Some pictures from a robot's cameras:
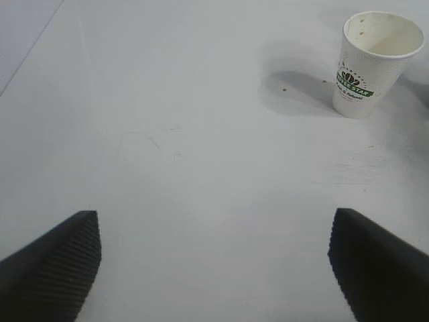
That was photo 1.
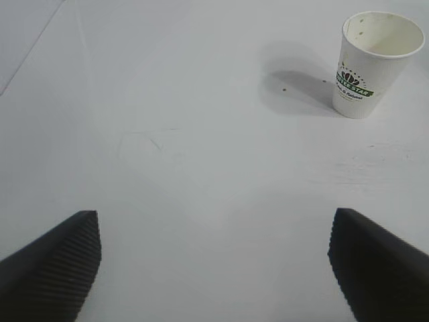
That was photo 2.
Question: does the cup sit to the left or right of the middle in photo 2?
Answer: right

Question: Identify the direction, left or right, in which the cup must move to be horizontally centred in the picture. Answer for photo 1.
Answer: left

